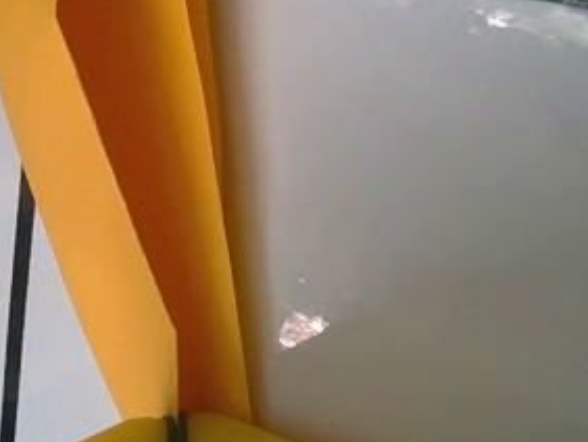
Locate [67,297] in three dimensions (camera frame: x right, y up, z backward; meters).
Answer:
(-0.031, -0.010, -0.110)

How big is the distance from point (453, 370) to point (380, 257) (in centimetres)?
1.2

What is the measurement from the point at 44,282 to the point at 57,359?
11mm

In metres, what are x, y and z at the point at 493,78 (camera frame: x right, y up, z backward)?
(0.016, 0.012, -0.069)

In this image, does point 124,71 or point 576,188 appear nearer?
point 576,188

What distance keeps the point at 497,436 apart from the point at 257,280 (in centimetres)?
2.8

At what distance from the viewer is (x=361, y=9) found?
0.247ft

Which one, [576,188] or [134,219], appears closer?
[576,188]

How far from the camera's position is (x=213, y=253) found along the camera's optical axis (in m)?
0.09

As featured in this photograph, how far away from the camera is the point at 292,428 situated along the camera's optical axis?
0.09m

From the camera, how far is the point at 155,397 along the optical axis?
0.10m

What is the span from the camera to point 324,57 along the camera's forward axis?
7.9 centimetres

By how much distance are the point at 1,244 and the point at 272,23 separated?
0.06m

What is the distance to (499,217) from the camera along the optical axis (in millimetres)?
71

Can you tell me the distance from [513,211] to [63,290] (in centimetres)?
6.3

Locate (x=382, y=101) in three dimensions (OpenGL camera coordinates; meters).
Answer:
(0.008, 0.011, -0.076)

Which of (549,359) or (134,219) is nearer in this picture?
(549,359)

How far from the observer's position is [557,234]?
6.9cm

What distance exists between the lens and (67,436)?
0.12m

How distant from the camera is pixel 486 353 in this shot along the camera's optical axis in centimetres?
7.4
